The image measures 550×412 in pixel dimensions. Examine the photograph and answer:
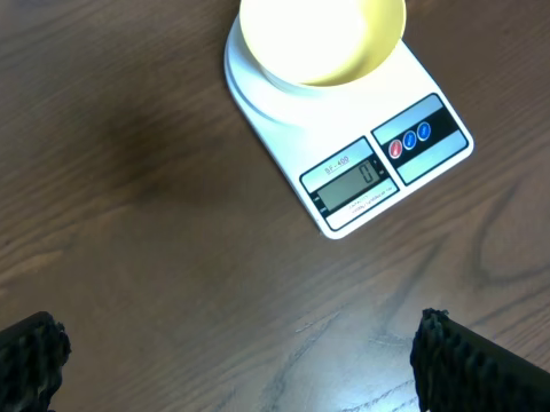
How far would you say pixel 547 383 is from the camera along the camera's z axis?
0.066 m

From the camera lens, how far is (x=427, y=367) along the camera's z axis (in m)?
0.096

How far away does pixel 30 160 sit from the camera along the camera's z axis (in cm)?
32.7

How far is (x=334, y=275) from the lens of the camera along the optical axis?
0.320 metres

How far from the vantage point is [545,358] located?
0.315 meters

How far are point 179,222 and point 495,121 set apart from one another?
0.975 feet

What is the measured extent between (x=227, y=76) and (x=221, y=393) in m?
0.270

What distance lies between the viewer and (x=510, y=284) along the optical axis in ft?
1.065

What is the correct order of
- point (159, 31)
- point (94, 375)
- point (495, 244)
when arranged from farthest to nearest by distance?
point (159, 31) → point (495, 244) → point (94, 375)

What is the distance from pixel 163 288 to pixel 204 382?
0.084 meters

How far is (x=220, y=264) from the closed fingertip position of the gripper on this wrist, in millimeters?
226

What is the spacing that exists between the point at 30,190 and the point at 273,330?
252 millimetres

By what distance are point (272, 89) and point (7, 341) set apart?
267 millimetres

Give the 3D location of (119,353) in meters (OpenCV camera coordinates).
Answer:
(-0.130, 0.123, 0.300)

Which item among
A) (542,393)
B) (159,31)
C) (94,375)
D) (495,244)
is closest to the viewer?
(542,393)

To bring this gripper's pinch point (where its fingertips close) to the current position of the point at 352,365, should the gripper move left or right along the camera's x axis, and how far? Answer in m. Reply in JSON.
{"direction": "right", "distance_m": 0.071}

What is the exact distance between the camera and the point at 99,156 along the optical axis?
1.083ft

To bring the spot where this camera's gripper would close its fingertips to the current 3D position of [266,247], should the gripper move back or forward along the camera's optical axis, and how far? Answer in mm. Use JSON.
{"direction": "forward", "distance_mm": 227}

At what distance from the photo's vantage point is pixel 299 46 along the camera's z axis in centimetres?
30.8

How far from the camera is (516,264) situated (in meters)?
0.328

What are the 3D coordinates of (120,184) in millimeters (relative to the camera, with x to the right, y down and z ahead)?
(-140, -19, 326)

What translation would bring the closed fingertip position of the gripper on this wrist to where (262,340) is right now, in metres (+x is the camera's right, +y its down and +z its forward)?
(-0.001, 0.078, 0.213)

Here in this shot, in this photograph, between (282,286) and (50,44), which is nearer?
(282,286)

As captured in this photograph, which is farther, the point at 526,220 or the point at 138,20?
the point at 138,20

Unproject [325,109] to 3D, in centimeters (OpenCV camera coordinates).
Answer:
(4.1, -8.0, 31.3)

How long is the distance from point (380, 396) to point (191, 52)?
34.7cm

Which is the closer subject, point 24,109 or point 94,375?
point 94,375
